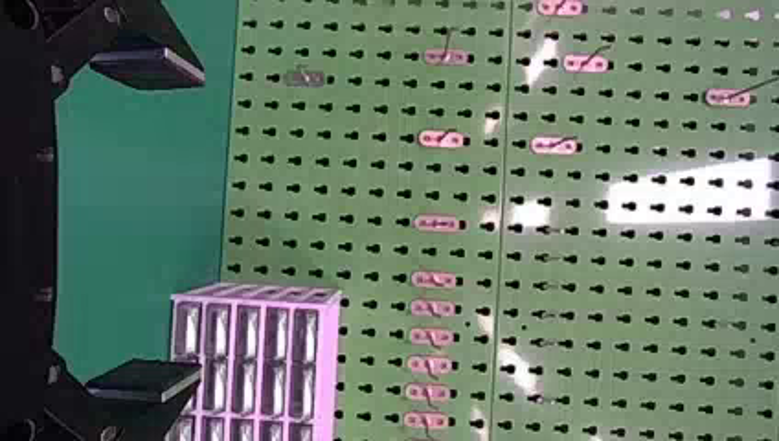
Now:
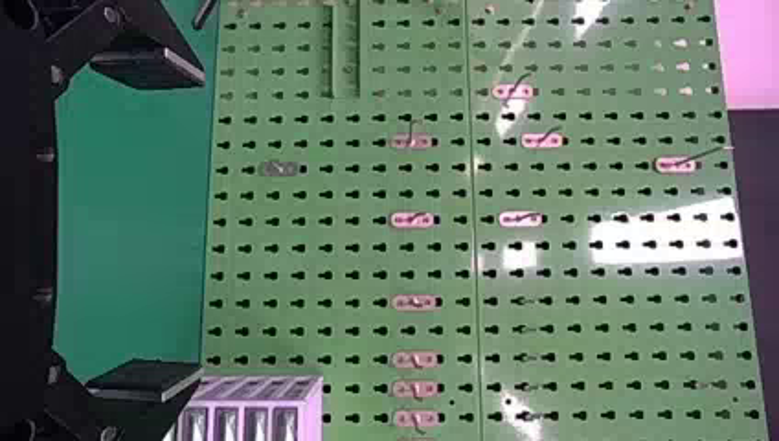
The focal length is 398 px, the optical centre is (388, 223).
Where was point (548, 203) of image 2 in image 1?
[585, 130]
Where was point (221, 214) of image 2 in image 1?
[244, 122]
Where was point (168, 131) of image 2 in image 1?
[193, 22]
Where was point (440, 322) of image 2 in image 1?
[462, 245]
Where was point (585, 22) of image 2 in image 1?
out of view
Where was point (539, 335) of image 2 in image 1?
[561, 264]
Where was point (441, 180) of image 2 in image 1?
[475, 100]
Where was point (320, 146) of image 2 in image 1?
[349, 56]
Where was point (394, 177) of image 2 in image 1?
[425, 93]
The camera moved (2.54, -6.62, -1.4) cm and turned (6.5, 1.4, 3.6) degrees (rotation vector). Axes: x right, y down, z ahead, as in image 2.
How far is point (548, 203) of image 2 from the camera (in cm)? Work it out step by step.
Same point in image 1: (585, 130)
Lens distortion: small
Corrected for the turn = (585, 130) rotated by (-6.5, -1.4, -3.6) degrees = (564, 166)
Parallax in y = 166 - 203 = -37 px
Pixels from centre = 166 - 223 = -57 px
Depth = (focal length · move down - pixels from centre · move ahead) / parallax = (398 · (-6.62) - (-57) · (-1.4)) / (-37) = (-2634.76 - 79.8) / (-37) = -2714.56 / (-37) = 73.4 cm
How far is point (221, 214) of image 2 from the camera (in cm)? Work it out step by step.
Same point in image 1: (244, 122)
Lens distortion: small
Corrected for the turn = (244, 122) rotated by (-6.5, -1.4, -3.6) degrees = (231, 178)
Parallax in y = 178 - 214 = -36 px
Pixels from centre = 178 - 223 = -45 px
Depth = (focal length · move down - pixels from centre · move ahead) / parallax = (398 · (-6.62) - (-45) · (-1.4)) / (-36) = (-2634.76 - 63) / (-36) = -2697.76 / (-36) = 74.9 cm
